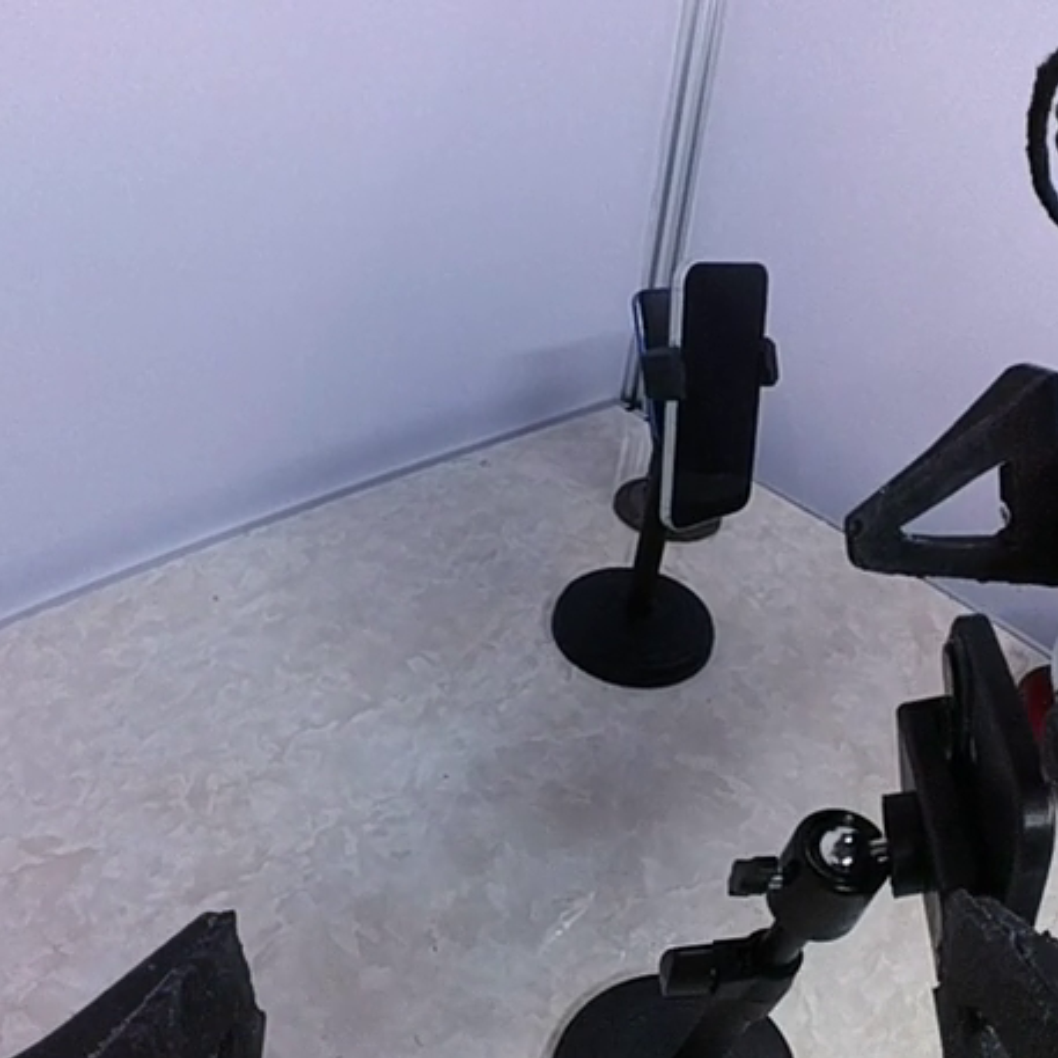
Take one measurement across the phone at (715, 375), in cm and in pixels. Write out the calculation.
Physical span: about 14.0 cm
Opposite edges: (706, 519), (722, 265)
Apparent span = sqrt((722 - 706)^2 + (519 - 265)^2) = 255 px
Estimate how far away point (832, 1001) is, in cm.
35.5
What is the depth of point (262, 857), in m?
0.39
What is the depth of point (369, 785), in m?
0.43
